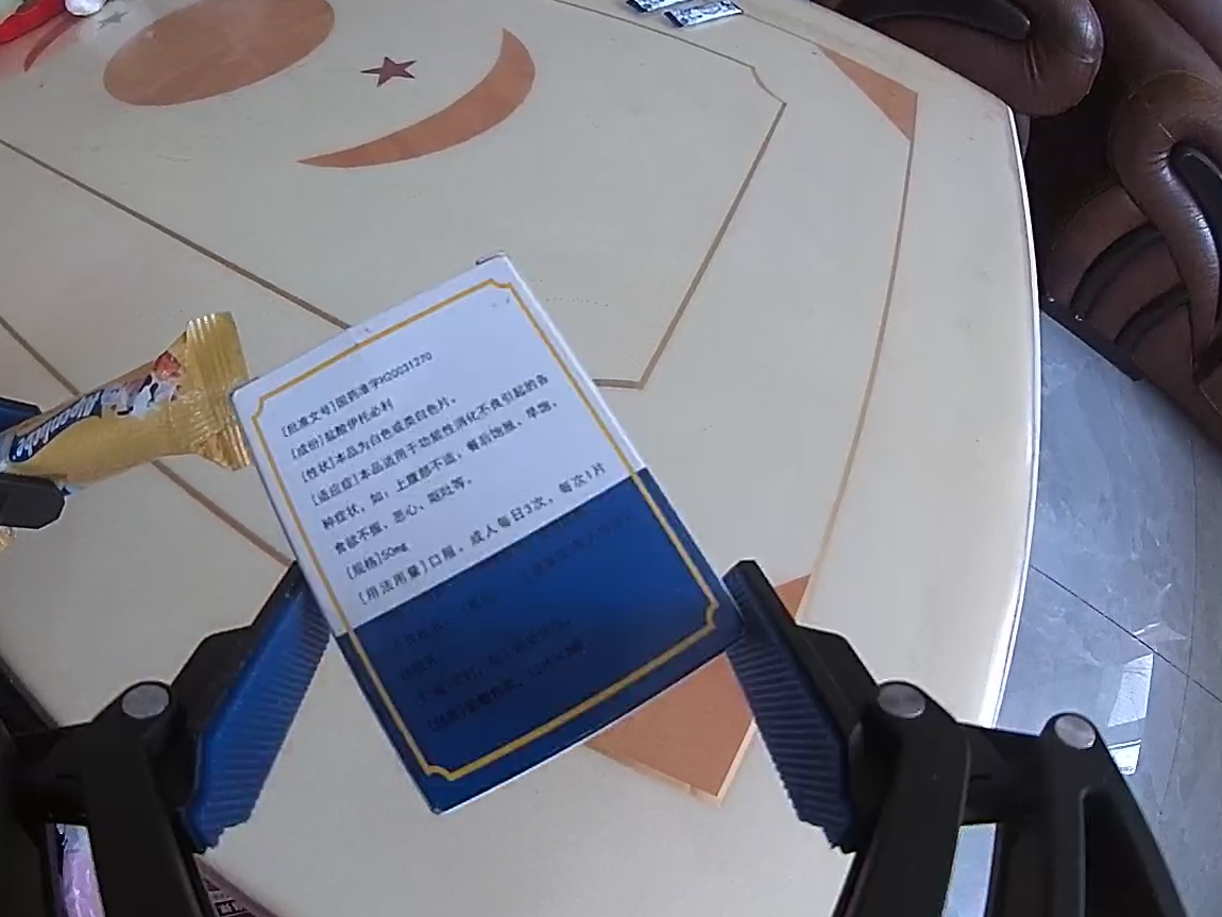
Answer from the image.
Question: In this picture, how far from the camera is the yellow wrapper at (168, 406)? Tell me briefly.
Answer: Roughly 0.159 m from the viewpoint.

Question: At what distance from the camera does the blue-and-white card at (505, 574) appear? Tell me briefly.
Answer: 0.104 m, roughly.

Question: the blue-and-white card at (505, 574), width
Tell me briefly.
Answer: It measures about 0.059 m.

